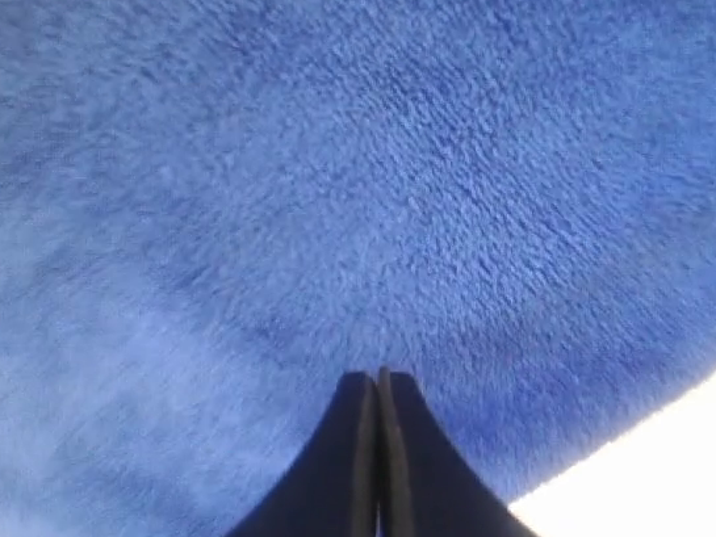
**Question:** Estimate, in the real 3D scene, the distance from the point at (425,279) to the point at (489,193). Reply in plain English.
**Answer:** My estimate is 2 cm.

**Question:** What depth does the camera see the towel near (344,159) at? Reply in plain English.
**Answer:** 12 cm from the camera.

**Question:** please estimate depth for the point at (557,326)
Reply in plain English.
**Answer:** That's 14 cm.

**Question:** The point at (382,40) is how far from the camera? Reply in plain English.
**Answer:** Roughly 11 cm.

**Question:** The point at (623,22) or the point at (470,334), farther from camera? Reply in plain English.
**Answer:** The point at (470,334).

**Question:** Tell me how far into the scene the point at (474,176) sits, measured from the camera. Reply in plain English.
**Answer:** I'd estimate 12 cm.

**Question:** How far back from the lens is the point at (425,279)? Reply in plain English.
**Answer:** Somewhere near 13 cm.

